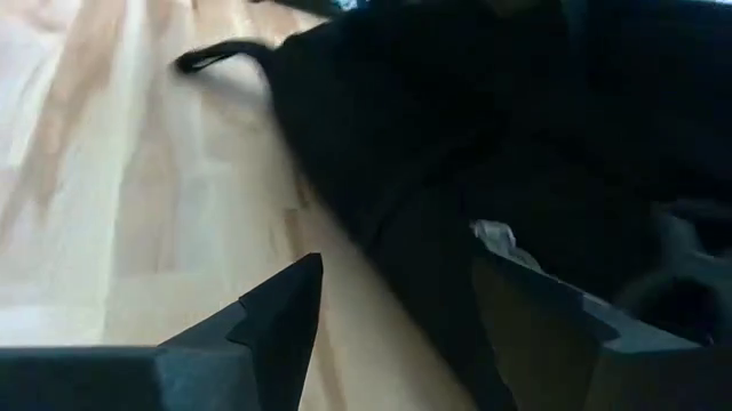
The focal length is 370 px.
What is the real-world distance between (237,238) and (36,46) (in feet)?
0.696

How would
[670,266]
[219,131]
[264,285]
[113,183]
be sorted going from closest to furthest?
[264,285] → [670,266] → [113,183] → [219,131]

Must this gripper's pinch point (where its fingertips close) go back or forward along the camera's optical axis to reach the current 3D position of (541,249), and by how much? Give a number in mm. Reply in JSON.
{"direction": "forward", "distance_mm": 47}

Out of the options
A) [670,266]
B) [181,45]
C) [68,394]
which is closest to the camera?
[68,394]

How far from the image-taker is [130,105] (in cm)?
25.4

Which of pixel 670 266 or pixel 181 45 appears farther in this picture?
pixel 181 45

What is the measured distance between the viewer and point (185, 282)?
0.595ft

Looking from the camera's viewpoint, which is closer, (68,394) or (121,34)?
(68,394)

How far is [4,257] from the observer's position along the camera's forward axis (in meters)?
0.158

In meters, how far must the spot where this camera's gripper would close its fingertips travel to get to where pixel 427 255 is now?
0.083

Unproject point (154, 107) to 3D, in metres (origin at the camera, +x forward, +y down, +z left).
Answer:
(0.262, -0.071, 0.151)

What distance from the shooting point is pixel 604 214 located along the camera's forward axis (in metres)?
0.148

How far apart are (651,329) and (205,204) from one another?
0.215m

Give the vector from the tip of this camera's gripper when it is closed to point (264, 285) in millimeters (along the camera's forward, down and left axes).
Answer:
(-29, -1, 33)

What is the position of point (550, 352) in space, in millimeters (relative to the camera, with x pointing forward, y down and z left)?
(69, 27, -35)

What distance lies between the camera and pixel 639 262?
13.5 cm

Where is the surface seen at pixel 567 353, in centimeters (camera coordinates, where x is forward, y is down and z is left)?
(6.4, 2.6, -3.5)

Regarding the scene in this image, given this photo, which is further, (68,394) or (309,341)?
(309,341)

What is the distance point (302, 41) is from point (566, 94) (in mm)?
181

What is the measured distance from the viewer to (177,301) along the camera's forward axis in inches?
6.81

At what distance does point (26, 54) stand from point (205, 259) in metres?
0.206

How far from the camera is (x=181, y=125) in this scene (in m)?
0.261

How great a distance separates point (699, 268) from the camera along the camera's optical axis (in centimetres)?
12.3

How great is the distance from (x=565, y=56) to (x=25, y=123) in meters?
0.281

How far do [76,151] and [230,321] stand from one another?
0.692 ft

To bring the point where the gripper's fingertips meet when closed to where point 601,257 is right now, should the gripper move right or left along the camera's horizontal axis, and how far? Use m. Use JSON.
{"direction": "right", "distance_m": 0.081}

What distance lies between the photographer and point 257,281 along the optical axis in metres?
0.198
